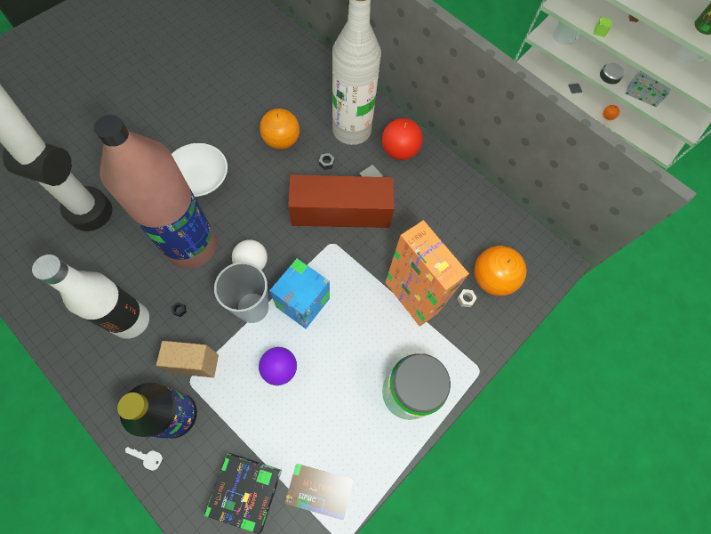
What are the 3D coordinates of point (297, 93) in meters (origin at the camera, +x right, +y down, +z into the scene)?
(-0.116, -0.343, 0.913)

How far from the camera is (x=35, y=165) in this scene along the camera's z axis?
24.56 inches

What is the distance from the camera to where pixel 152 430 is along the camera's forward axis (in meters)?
0.565

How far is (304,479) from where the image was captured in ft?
2.157

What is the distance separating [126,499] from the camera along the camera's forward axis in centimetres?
137.8

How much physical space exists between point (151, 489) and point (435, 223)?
0.607 metres

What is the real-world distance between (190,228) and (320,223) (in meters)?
0.222

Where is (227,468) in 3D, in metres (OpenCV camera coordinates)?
(-0.177, 0.278, 0.634)

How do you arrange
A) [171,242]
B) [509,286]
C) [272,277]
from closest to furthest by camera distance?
1. [171,242]
2. [509,286]
3. [272,277]

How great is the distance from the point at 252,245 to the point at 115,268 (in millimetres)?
239

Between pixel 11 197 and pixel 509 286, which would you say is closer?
pixel 509 286

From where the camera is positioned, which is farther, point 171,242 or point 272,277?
point 272,277

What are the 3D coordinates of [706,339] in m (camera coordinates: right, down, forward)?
(1.259, 0.260, 1.650)

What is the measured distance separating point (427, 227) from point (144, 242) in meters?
0.487

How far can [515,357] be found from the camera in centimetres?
159.3

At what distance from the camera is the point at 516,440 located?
1493 millimetres

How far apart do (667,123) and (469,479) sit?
153.2 cm

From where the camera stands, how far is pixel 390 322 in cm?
74.9

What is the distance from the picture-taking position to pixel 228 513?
61.4 cm

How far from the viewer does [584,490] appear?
1.447 metres

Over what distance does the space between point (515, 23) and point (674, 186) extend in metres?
1.906

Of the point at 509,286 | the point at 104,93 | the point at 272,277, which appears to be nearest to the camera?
the point at 509,286

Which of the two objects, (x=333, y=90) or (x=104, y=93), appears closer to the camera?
(x=333, y=90)
